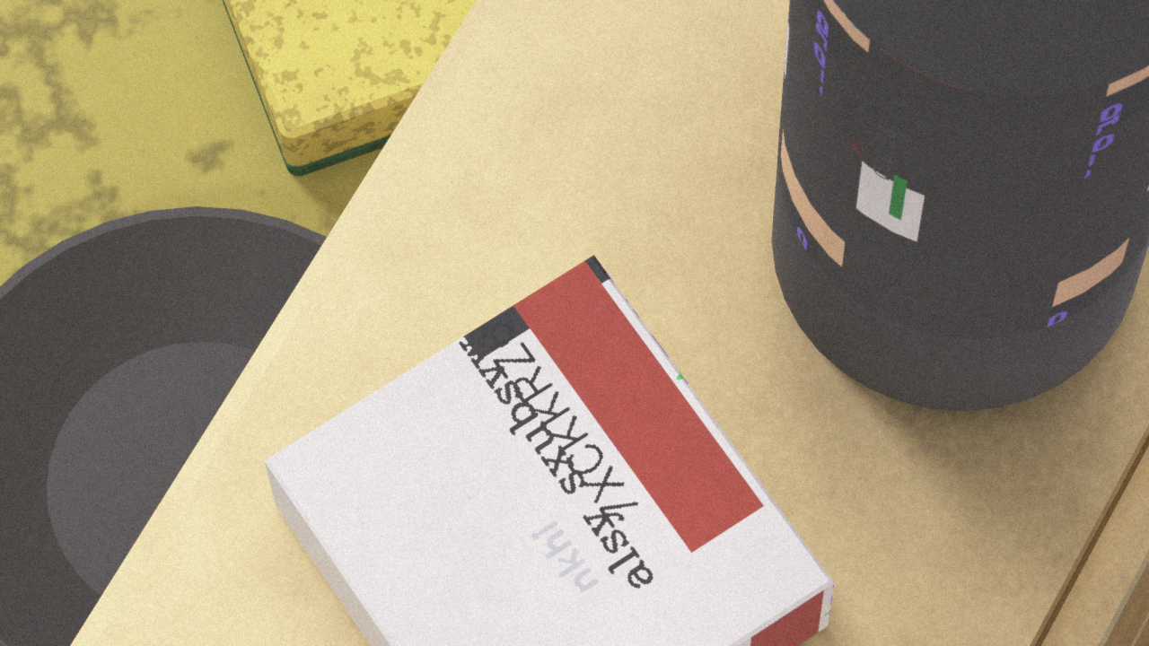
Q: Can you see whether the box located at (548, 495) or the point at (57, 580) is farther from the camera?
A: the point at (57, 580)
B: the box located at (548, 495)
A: A: the point at (57, 580)
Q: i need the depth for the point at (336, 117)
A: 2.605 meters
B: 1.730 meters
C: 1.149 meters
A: C: 1.149 meters
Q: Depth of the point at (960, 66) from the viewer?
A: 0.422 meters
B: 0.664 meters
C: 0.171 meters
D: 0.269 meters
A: B: 0.664 meters
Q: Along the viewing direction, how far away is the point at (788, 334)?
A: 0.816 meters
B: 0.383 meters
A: A: 0.816 meters
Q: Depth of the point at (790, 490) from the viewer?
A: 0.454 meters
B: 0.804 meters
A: B: 0.804 meters
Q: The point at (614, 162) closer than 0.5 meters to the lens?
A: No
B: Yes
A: A: No
